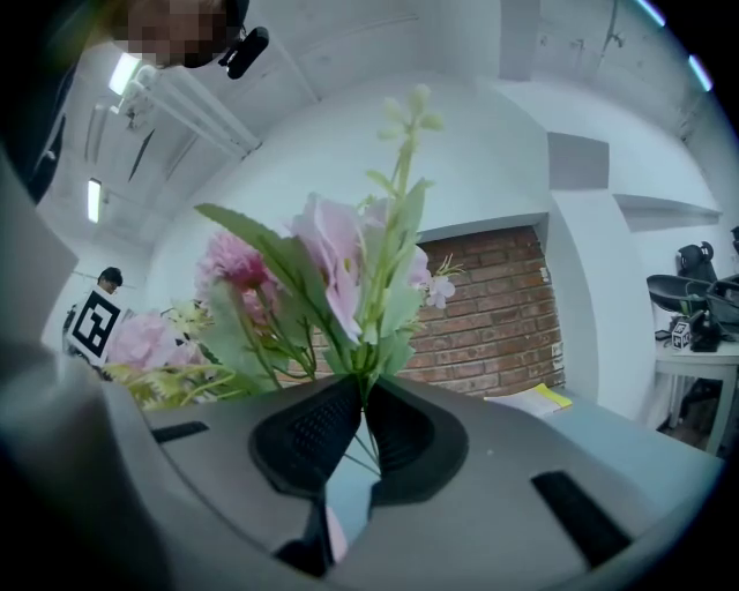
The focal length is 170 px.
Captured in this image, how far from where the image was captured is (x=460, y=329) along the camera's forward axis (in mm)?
605

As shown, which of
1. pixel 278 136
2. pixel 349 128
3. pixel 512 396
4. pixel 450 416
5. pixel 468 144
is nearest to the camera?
pixel 450 416

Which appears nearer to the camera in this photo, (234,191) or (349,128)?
(349,128)

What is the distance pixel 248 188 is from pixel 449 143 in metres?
1.34

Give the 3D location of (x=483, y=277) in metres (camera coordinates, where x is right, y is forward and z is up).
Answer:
(0.455, 0.612, 0.050)

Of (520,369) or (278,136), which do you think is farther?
(278,136)

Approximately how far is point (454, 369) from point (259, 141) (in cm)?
225.6

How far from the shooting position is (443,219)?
566 mm

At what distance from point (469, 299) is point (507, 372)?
1.044 feet

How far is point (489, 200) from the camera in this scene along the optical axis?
0.52 meters

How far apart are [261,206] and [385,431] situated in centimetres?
123.6

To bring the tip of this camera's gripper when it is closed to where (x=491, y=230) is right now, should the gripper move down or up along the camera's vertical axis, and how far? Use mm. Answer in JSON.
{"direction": "up", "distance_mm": 290}

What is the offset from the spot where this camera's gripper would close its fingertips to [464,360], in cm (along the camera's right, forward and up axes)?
(37.1, 47.0, -21.0)

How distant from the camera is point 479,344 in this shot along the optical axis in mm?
571

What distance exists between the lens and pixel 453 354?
0.59m

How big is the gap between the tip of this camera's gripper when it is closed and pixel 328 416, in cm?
3.7

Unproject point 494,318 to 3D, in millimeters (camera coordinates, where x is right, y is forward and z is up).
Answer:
(482, 571, -105)

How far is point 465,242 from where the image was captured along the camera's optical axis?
65.5 centimetres

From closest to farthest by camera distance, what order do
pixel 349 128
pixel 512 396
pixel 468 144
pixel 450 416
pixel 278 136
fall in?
pixel 450 416, pixel 512 396, pixel 468 144, pixel 349 128, pixel 278 136

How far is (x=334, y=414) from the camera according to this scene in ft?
0.25

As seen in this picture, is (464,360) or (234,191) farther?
(234,191)

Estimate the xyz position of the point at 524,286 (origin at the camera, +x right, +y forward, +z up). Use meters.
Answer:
(0.619, 0.549, 0.013)

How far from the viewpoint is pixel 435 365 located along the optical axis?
607 mm

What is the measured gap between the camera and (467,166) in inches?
22.40

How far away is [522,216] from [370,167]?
670mm

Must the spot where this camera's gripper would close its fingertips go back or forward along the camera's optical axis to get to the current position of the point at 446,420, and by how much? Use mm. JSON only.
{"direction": "back", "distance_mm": 52}
